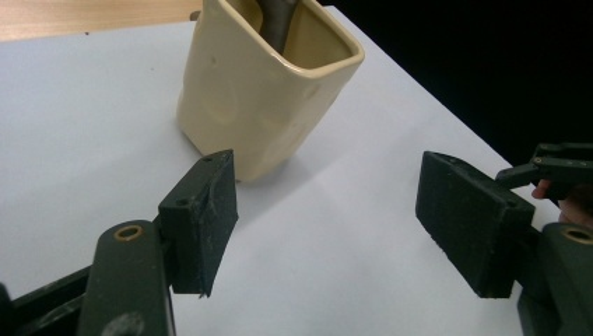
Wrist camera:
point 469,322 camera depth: 25 centimeters
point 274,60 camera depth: 14 centimeters
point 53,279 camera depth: 15 centimeters
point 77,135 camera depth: 20 centimeters
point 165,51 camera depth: 27 centimeters
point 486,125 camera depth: 101 centimeters
